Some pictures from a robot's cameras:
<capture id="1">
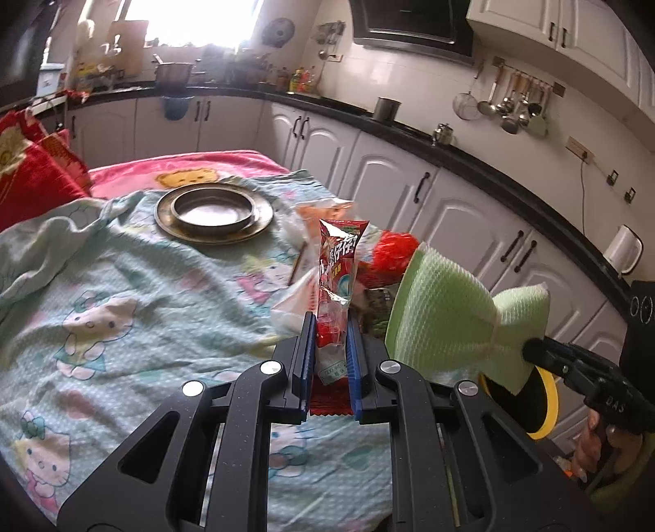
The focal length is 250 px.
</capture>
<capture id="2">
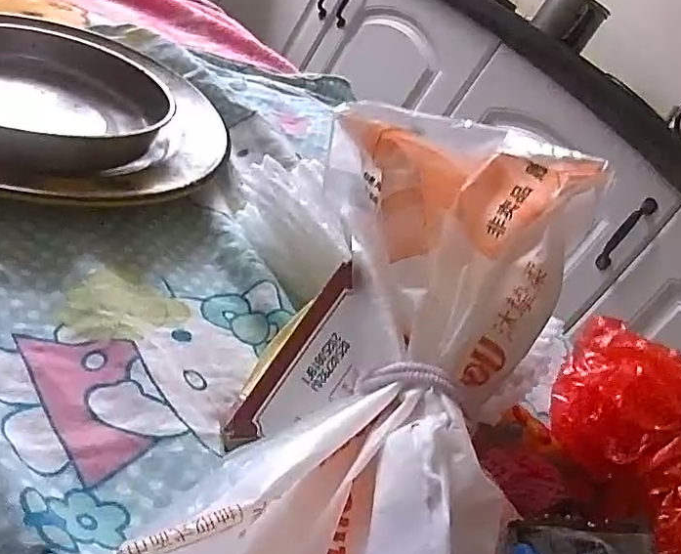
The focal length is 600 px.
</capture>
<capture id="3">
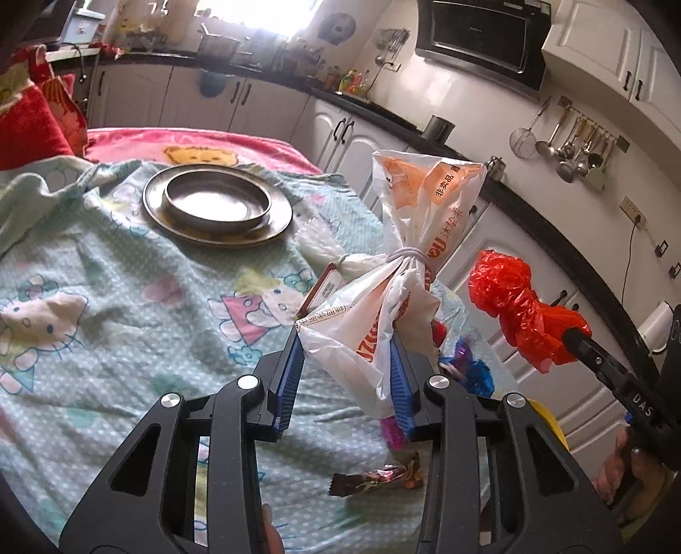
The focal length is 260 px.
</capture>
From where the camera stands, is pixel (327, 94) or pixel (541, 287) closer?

pixel (541, 287)

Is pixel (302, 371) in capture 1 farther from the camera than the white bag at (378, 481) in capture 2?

no

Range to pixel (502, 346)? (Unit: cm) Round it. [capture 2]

14

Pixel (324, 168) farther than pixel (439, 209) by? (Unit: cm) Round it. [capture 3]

116

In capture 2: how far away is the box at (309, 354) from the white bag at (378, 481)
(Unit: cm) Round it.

6

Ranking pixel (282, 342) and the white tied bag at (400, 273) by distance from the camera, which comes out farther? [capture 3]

pixel (282, 342)

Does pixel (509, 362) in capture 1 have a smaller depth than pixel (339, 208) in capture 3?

yes

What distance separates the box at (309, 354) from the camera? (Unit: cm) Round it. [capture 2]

16

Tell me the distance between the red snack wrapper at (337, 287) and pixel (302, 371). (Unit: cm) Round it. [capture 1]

5

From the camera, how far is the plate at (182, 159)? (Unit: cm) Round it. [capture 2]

26

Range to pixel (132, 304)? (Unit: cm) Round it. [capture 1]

21

